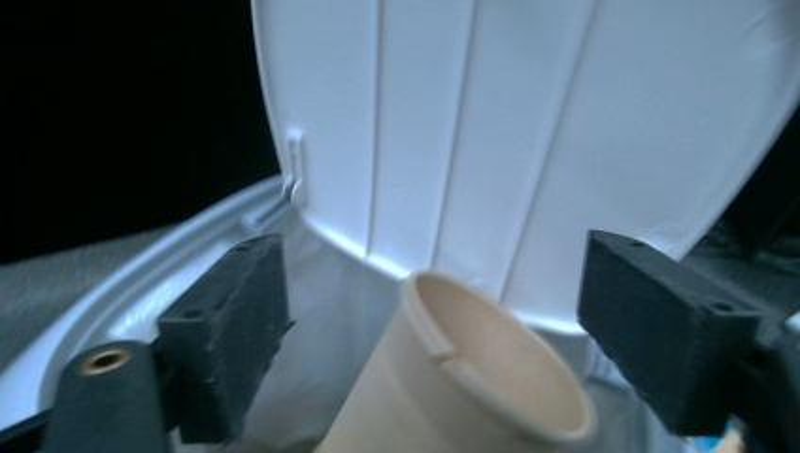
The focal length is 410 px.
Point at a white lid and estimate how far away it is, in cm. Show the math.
Position in the image: (493, 127)
Opposite edges: (282, 166), (753, 166)
Span in pixels = 753 − 282 = 471 px
True span ≈ 17.3 cm
Depth = focal length × true span / span in pixels = 410 × 17.3 / 471 = 15.1 cm
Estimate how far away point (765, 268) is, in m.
1.514
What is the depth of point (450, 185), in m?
0.160
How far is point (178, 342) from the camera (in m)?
0.068
